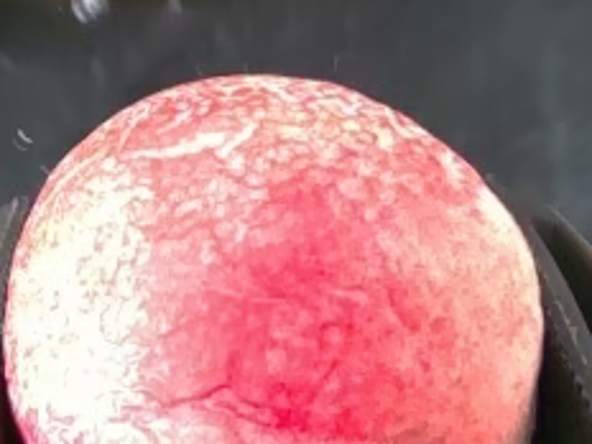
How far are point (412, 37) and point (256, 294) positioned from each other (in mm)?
100

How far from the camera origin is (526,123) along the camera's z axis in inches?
6.90

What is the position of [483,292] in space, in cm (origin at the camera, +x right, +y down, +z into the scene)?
(1.9, 0.8, 9.0)

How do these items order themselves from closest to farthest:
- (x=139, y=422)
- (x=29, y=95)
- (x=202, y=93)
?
(x=139, y=422) → (x=202, y=93) → (x=29, y=95)

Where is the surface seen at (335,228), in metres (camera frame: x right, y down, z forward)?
(0.004, 0.001, 0.084)

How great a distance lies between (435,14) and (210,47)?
0.04m

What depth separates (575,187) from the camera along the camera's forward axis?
180 mm

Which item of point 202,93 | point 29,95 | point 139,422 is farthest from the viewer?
point 29,95

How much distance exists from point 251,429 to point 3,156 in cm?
9.6

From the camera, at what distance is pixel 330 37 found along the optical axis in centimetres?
16.3

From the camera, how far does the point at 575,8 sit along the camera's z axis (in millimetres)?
173

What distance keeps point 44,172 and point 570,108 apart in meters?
0.11

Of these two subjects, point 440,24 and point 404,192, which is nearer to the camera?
point 404,192

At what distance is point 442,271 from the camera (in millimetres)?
87

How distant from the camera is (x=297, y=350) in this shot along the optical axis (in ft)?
0.26

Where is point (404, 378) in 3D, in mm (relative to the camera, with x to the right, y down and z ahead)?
(10, 15, 82)

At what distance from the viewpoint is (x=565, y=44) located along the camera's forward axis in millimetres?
174

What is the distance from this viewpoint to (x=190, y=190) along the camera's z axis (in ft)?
0.28

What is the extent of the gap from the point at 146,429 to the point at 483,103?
11.6 cm

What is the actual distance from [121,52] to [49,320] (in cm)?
8.3

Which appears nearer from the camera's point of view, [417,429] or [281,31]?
[417,429]

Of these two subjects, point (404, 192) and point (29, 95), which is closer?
point (404, 192)

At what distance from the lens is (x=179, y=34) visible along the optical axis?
0.16 meters
